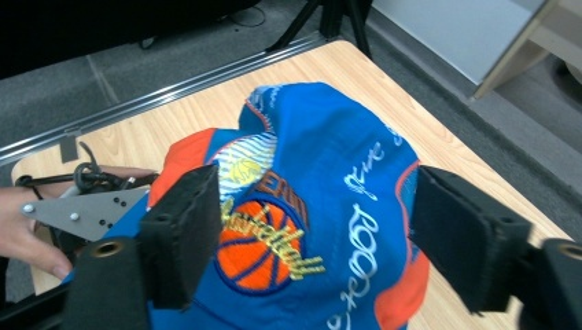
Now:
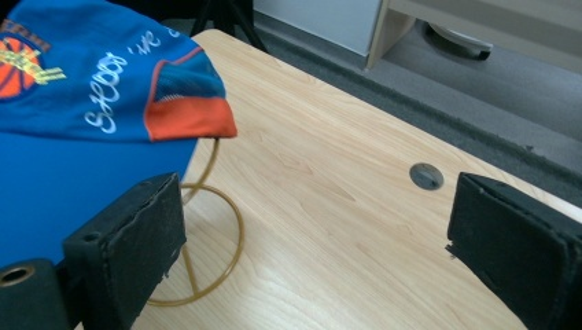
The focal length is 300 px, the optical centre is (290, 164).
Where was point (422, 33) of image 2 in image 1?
[551, 71]
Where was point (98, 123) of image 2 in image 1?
[337, 325]
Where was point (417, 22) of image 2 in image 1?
[550, 57]
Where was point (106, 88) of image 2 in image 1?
[361, 282]
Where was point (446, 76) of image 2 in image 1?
[568, 130]
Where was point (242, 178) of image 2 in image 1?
hidden
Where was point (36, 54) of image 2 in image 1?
[299, 234]
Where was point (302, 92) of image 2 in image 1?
[436, 150]
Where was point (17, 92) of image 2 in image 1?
[265, 286]
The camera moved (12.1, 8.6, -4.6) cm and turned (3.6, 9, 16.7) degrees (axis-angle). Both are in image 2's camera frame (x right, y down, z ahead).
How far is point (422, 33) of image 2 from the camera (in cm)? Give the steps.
Match in image 1: (551, 71)
Lens distortion: small
Corrected for the turn = (551, 71) rotated by (-3.6, -9, -16.7) degrees = (445, 44)
Shift in x = 445 - 422 = 23 px
Pixels from centre = 445 - 290 = 155 px
Depth = (focal length * move right - pixels from centre * move ahead) / shift = (300 * 12.1 - 155 * (-4.6)) / 23 = (3630 - (-713)) / 23 = 4343 / 23 = 188.8 cm
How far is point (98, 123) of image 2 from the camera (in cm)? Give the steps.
Match in image 1: (337, 325)
Lens distortion: small
Corrected for the turn = (337, 325) rotated by (-3.6, -9, -16.7) degrees = (338, 332)
Shift in x = 338 - 98 = 240 px
Pixels from centre = 338 - 290 = 48 px
Depth = (focal length * move right - pixels from centre * move ahead) / shift = (300 * 12.1 - 48 * (-4.6)) / 240 = (3630 - (-220.8)) / 240 = 3850.8 / 240 = 16.0 cm
